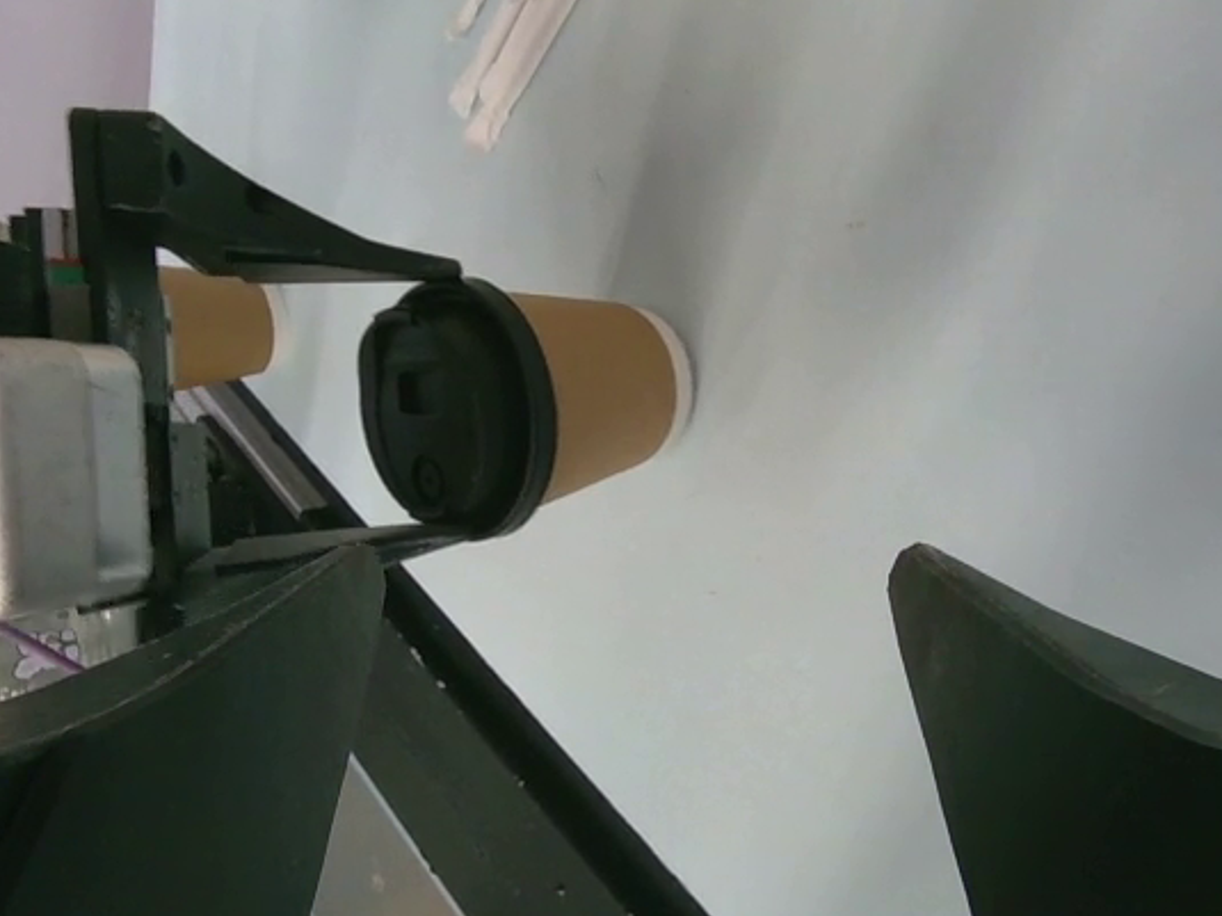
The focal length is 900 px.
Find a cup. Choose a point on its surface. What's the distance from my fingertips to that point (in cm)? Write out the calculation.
Where the fingertips would meet: at (633, 561), depth ~ 14.9 cm
Cup: at (597, 391), depth ~ 29.6 cm
Ahead = object depth - fingertip depth = 29.6 - 14.9 = 14.7 cm
Right of the fingertips ~ -1.3 cm
Down from the fingertips ~ -3.9 cm
Total distance = sqrt(ahead**2 + right**2 + down**2) = sqrt(14.7**2 + (-1.3)**2 + (-3.9)**2) = 15.3 cm
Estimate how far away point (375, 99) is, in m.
0.47
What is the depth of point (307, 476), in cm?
60.0
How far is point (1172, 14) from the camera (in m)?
0.22
